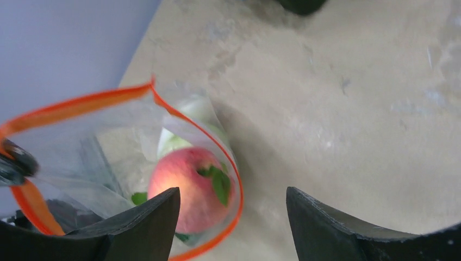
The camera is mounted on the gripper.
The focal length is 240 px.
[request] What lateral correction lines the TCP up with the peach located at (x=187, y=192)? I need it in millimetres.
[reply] 32 mm to the left, more or less.
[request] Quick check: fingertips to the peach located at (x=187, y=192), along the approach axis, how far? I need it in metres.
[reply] 0.015 m in the pointing direction.
